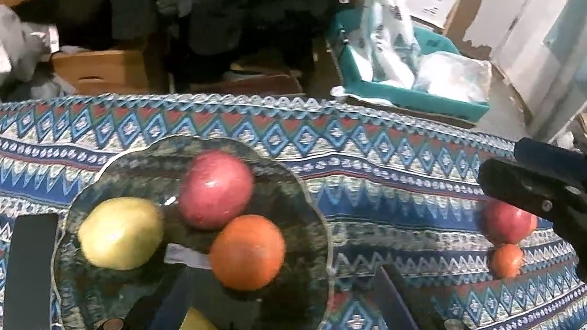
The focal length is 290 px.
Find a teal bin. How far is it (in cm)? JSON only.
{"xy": [407, 95], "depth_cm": 46.8}
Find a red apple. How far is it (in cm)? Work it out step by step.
Pixel: (217, 194)
Endpoints: (198, 228), (232, 155)
Size in pixels = sqrt((232 - 198)^2 + (228 - 155)^2) = 81 px
Physical size: about 6.9 cm
Distance = focal length * physical size / size in pixels = 290 * 6.9 / 81 = 24.7 cm
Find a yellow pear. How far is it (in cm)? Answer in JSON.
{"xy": [120, 233], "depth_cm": 20.5}
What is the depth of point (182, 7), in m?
0.421
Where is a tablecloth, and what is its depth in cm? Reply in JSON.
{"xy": [378, 203], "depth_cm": 29.8}
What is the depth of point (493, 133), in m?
1.071
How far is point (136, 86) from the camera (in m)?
0.691
